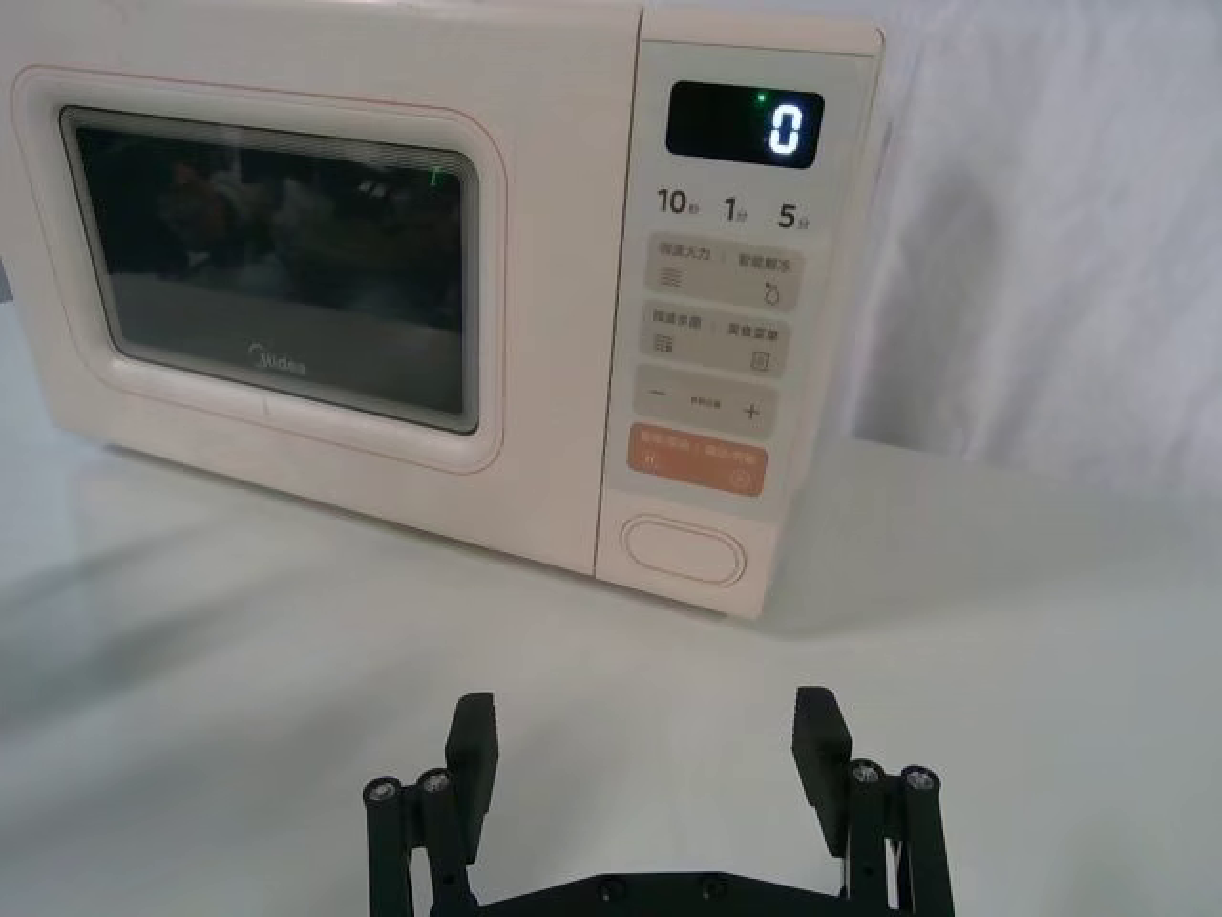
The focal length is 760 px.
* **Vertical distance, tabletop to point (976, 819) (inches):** 0.0
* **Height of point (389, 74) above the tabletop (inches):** 8.8
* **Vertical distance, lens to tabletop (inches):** 9.4
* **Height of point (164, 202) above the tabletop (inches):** 6.2
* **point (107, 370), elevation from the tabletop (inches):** 2.4
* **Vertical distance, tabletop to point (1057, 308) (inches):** 3.9
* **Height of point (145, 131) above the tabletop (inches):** 7.4
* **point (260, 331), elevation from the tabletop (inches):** 3.9
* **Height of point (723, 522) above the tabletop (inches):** 2.5
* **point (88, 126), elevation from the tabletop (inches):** 7.4
